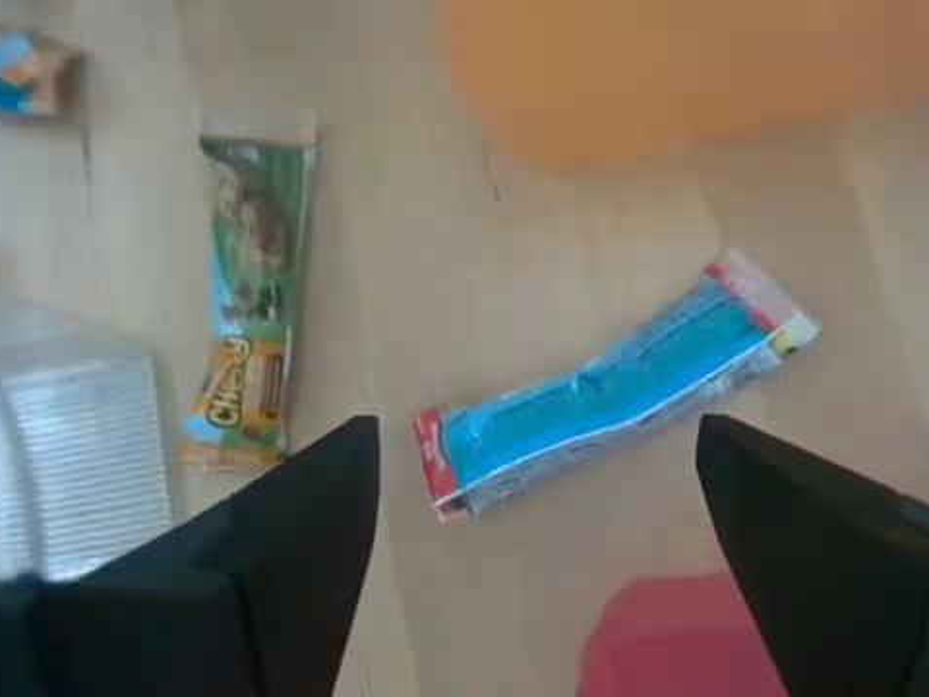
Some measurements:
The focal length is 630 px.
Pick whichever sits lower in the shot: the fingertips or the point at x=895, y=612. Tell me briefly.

In the shot, the point at x=895, y=612 appears lower than the fingertips.

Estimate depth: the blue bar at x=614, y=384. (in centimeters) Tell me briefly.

The blue bar at x=614, y=384 sits about 20.8 cm away.

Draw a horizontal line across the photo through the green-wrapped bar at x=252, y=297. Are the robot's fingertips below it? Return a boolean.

True.

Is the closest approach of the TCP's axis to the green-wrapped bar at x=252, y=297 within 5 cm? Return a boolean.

False

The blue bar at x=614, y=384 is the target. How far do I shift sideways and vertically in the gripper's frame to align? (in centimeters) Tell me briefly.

It's 3.4 cm to the right and 2.8 cm down.

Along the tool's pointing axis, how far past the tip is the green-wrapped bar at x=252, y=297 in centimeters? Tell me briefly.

Roughly 12.3 cm ahead of the tips.

